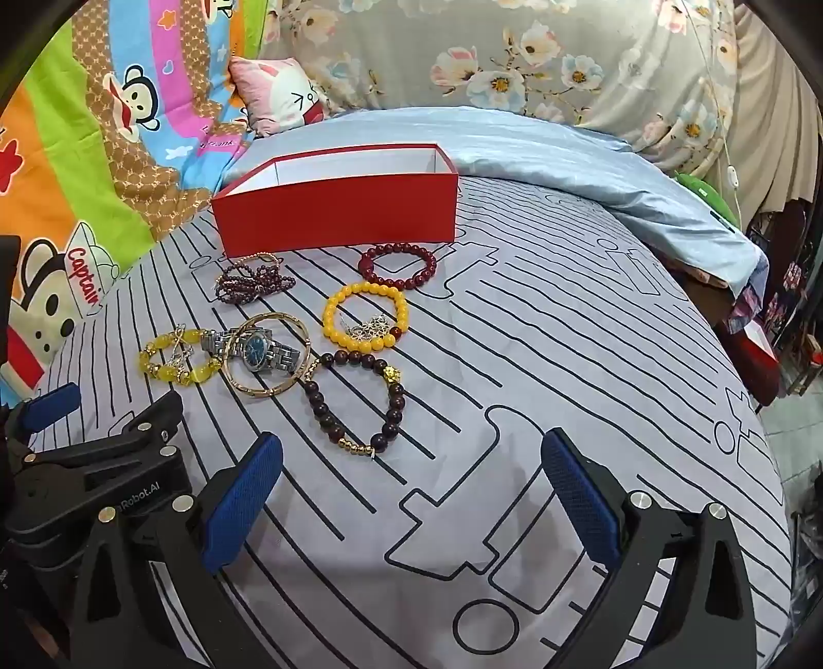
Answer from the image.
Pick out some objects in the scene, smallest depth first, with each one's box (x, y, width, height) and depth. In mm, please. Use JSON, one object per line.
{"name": "yellow bead bracelet", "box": [138, 326, 84, 60], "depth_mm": 167}
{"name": "silver wristwatch", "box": [201, 327, 99, 47], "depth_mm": 174}
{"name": "yellow bead bracelet", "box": [322, 281, 86, 74], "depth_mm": 188}
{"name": "dark brown bead bracelet", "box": [216, 252, 80, 53], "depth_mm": 226}
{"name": "red box", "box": [212, 144, 246, 113], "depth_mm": 241}
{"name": "dark red bead bracelet", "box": [358, 243, 79, 47], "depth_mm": 245}
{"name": "light blue blanket", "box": [224, 107, 541, 191], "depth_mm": 391}

